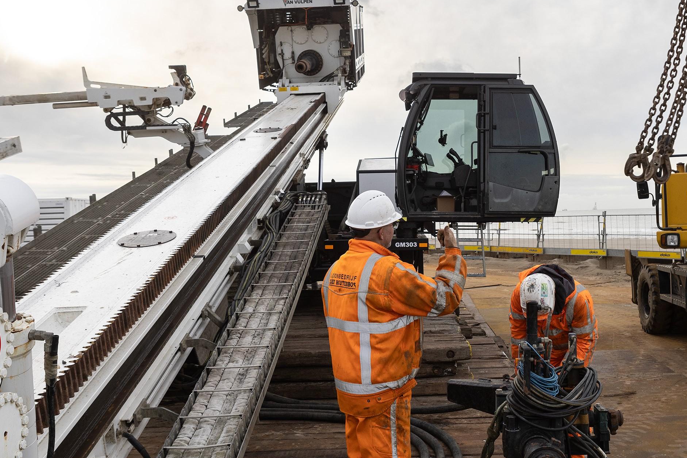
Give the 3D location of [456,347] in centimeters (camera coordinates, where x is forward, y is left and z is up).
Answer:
(558, -95, -99)

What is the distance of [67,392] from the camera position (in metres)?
2.68

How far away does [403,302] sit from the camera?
303 centimetres

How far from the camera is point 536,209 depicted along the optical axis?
19.7 ft

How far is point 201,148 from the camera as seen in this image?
21.2 ft

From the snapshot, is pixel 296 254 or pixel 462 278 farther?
pixel 296 254

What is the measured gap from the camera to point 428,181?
6.65 meters

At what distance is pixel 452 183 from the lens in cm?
663

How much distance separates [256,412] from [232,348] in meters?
0.44

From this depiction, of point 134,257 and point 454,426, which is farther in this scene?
point 454,426

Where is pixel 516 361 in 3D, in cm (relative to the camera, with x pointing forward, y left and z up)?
(354, -93, -71)

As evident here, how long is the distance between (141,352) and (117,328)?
0.95ft

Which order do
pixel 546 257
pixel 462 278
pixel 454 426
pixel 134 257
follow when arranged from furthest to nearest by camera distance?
pixel 546 257 > pixel 454 426 > pixel 134 257 > pixel 462 278

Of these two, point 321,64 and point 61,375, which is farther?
point 321,64

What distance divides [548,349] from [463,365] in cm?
320

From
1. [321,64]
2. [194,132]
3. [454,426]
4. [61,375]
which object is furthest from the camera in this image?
[321,64]

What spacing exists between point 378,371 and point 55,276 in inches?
71.9

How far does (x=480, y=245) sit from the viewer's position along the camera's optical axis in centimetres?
2272

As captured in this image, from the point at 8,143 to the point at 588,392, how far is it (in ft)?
8.73

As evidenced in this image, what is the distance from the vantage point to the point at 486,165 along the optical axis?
6081mm

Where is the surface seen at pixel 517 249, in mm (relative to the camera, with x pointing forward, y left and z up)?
(23381, -6257, -735)

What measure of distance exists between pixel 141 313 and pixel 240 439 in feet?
2.56

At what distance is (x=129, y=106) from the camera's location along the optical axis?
20.6 feet
